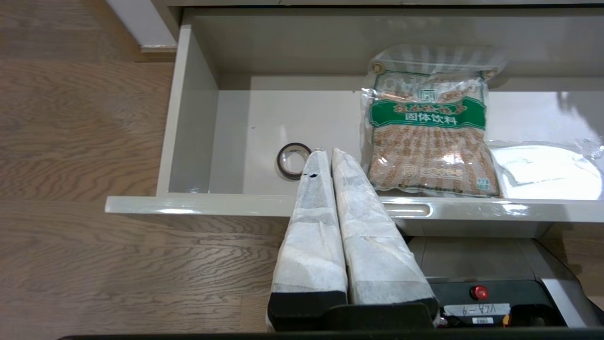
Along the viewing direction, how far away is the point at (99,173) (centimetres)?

100.0cm

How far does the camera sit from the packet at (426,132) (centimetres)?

51.0cm

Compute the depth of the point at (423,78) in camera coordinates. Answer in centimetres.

54.9cm

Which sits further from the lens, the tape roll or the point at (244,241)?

the point at (244,241)

